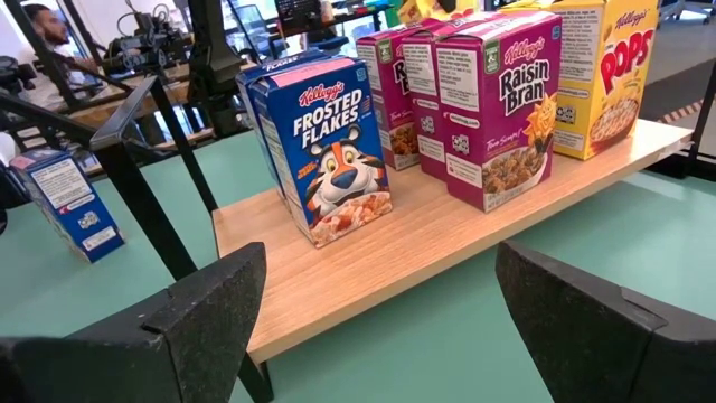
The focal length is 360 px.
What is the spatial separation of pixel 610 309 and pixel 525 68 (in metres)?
0.200

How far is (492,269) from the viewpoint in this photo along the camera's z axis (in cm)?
28.1

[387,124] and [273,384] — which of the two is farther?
[387,124]

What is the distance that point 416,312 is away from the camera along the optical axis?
0.863 feet

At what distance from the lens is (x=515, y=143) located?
0.251m

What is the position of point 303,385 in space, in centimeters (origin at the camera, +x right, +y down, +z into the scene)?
(-3.4, 11.9, 23.4)

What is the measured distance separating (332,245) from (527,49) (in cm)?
18.3

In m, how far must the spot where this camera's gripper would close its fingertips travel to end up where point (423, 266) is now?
0.132

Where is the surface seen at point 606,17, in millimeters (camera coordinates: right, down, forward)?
(166, -122, 239)

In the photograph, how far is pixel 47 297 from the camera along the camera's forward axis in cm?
37.6

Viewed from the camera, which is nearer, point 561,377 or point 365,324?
point 561,377

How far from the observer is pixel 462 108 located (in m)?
0.240

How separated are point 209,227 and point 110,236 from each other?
0.410 feet

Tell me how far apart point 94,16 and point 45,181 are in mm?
2874

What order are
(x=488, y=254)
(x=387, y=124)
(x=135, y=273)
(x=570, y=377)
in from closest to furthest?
(x=570, y=377) < (x=488, y=254) < (x=387, y=124) < (x=135, y=273)

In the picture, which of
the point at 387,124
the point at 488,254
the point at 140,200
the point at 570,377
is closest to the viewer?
the point at 570,377

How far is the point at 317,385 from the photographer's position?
23.1cm

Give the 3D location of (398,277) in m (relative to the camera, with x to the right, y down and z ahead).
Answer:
(0.027, 0.048, 0.232)

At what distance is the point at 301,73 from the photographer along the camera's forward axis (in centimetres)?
23.0

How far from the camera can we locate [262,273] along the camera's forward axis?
0.338 feet

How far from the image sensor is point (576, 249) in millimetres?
273

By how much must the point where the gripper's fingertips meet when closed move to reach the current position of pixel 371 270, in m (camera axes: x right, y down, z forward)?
(0.000, 0.027, 0.133)

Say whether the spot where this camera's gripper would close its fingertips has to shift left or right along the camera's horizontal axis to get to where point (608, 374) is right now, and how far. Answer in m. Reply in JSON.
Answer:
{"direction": "right", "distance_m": 0.037}

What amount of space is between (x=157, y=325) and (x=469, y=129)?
22.4 centimetres

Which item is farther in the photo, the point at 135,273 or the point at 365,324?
the point at 135,273

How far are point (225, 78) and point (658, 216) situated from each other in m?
0.618

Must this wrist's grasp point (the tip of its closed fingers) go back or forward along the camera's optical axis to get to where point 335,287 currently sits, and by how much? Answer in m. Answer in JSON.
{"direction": "forward", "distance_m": 0.126}
